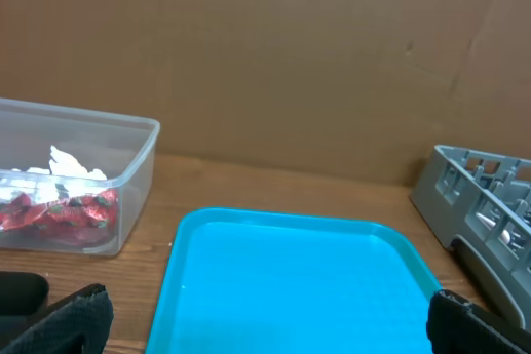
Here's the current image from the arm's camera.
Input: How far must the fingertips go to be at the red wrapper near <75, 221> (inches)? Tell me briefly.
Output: Around 11.8 inches to the red wrapper near <75, 221>.
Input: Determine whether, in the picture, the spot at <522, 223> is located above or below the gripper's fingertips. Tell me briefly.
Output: In the picture, the spot at <522, 223> is above the gripper's fingertips.
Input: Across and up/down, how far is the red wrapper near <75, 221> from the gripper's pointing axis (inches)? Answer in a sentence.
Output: Move 7.6 inches left and 4.1 inches down.
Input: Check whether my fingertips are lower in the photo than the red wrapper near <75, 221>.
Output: Yes.
